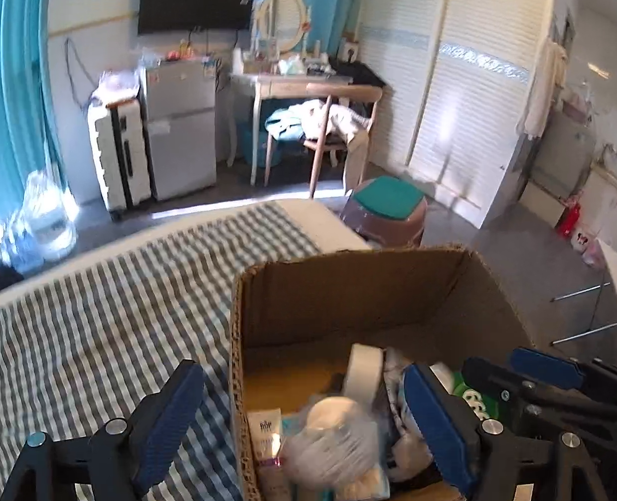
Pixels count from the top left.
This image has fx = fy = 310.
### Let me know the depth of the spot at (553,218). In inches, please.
About 86.8 in

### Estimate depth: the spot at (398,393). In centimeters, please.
About 24.2 cm

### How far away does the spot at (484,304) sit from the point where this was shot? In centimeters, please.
About 29.9 cm

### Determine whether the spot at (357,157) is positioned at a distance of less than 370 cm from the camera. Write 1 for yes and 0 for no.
1

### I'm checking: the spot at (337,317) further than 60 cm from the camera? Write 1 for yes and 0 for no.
0

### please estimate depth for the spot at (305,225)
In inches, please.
About 21.7 in

